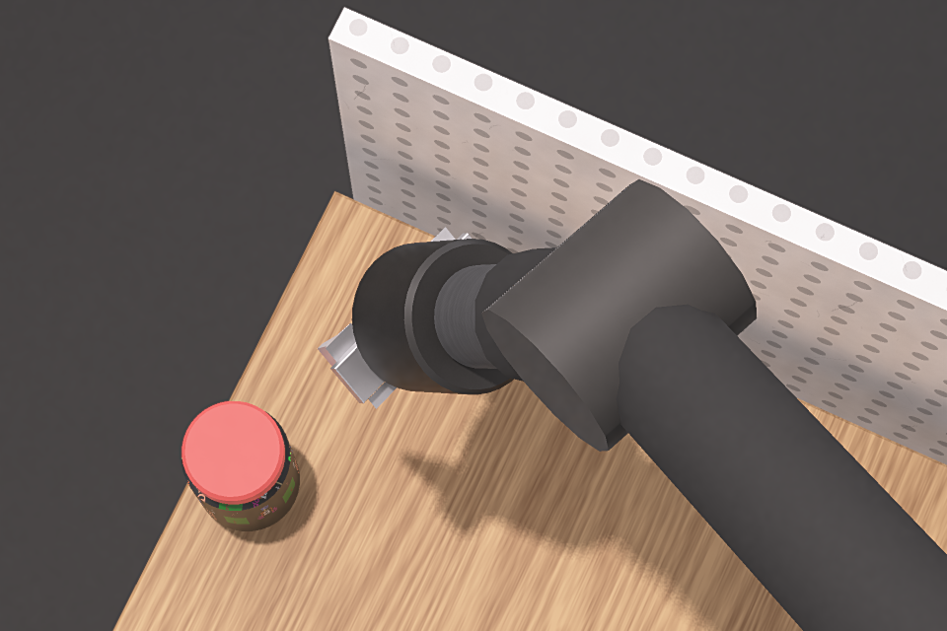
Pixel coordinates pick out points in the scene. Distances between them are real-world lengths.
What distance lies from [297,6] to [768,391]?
1.32 m

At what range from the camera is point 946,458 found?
140.8cm

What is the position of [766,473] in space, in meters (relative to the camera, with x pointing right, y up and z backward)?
(0.108, -0.058, -0.798)

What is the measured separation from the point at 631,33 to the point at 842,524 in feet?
4.35

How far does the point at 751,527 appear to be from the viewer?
0.80 meters

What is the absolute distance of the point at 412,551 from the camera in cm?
127.6

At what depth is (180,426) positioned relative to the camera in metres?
1.96

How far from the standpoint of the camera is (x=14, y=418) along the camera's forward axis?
6.440ft

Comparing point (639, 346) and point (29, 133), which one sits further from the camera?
point (29, 133)

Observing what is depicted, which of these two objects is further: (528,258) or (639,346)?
(528,258)

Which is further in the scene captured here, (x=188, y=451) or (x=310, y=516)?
(x=310, y=516)

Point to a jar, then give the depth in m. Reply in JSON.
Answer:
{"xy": [241, 465], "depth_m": 1.187}

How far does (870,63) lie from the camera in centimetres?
205.4

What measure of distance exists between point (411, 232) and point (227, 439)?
20.4 centimetres

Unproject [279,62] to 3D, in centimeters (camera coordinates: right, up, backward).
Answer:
(-18.3, 23.9, -205.1)

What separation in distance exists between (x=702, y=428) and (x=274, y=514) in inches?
18.99

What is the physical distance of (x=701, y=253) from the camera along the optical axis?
33.43 inches

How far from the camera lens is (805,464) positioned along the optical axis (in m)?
0.80
